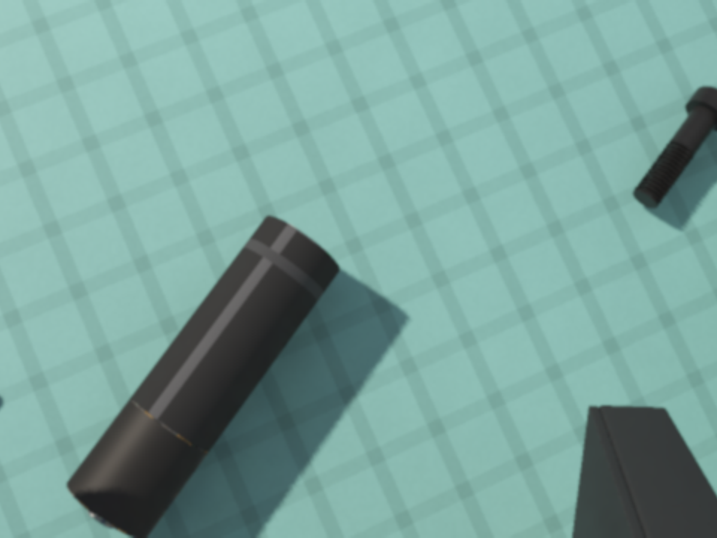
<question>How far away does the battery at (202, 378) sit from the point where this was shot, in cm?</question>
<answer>13.6</answer>
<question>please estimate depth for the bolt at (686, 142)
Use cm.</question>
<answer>15.6</answer>
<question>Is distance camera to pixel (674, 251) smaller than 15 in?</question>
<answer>yes</answer>
